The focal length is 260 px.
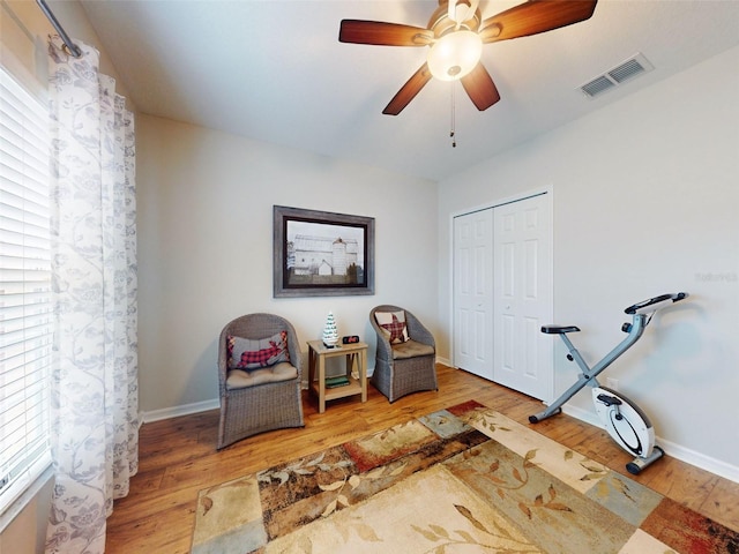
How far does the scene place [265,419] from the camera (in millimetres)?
2049

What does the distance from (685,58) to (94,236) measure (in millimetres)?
3561

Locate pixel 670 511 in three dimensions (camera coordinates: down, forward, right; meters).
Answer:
(1.26, 1.39, 1.61)

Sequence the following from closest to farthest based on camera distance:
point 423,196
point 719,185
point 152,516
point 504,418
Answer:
point 152,516 → point 719,185 → point 504,418 → point 423,196

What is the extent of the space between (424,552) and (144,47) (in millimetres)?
3202

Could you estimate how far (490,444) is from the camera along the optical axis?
1.93m

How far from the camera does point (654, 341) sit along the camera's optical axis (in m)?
1.91

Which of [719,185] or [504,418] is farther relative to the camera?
[504,418]

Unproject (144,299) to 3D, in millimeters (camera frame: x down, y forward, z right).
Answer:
(197, 2271, -1968)

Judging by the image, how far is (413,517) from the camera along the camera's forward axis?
1363mm

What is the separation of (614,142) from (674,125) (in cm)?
32

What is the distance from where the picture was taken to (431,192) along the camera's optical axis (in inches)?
148

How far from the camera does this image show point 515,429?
2.13m

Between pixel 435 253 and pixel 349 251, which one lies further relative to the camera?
pixel 435 253

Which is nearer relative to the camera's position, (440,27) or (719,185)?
(440,27)

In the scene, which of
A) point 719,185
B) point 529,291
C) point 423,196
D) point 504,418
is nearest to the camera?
point 719,185

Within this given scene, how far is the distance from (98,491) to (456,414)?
2334mm

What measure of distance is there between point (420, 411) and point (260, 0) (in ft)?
10.1

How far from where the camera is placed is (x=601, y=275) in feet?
7.22

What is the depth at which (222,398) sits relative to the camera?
6.30ft

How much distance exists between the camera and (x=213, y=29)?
4.88ft

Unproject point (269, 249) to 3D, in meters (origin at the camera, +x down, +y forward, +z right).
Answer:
(-0.29, 2.73, -1.05)

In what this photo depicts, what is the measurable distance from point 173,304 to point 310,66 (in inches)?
88.8
